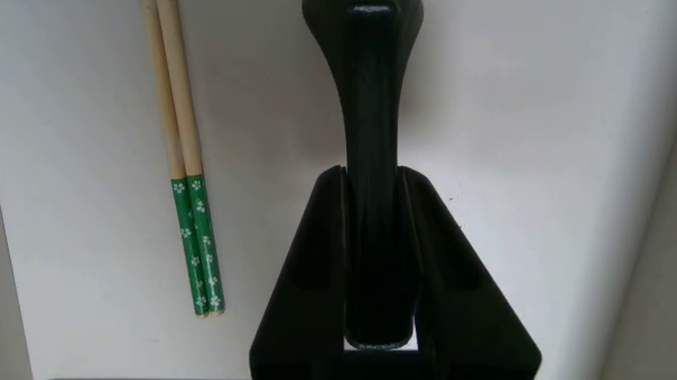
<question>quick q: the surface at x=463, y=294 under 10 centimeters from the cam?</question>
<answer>yes</answer>
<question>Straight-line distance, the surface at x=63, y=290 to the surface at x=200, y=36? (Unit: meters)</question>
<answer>0.163</answer>
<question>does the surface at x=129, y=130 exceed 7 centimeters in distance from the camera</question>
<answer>yes</answer>
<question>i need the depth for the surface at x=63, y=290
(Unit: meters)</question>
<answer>0.209</answer>
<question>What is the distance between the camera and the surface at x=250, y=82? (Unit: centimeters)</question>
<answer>17.7</answer>
